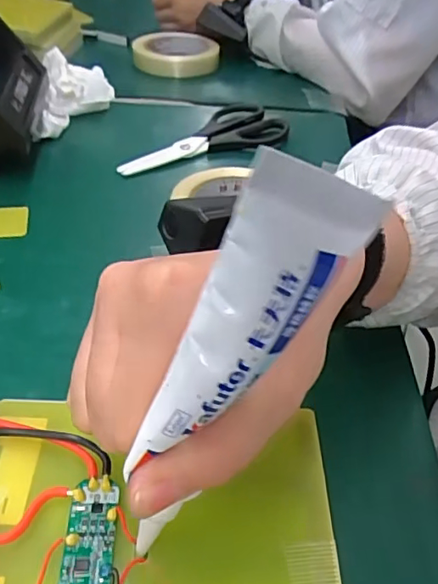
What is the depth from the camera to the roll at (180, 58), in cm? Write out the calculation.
Edges: (131, 53), (219, 57)
Real size parallel to the image plane ≈ 11.5 cm
Size in pixels = √((219 - 131)² + (57 - 53)²) = 88 px
Focal length ≈ 540 px
Depth = focal length × real size / size in pixels = 540 × 11.5 / 88 = 70.6 cm
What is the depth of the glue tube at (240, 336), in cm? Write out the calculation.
Edges: (271, 149), (127, 480)
Real size parallel to the image plane ≈ 9.2 cm
Size in pixels = √((271 - 127)² + (480 - 149)²) = 361 px
Depth = focal length × real size / size in pixels = 540 × 9.2 / 361 = 13.8 cm
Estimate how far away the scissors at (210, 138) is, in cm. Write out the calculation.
Edges: (117, 166), (288, 130)
Real size parallel to the image plane ≈ 18.0 cm
Size in pixels = √((288 - 117)² + (166 - 130)²) = 175 px
Depth = focal length × real size / size in pixels = 540 × 18.0 / 175 = 55.5 cm
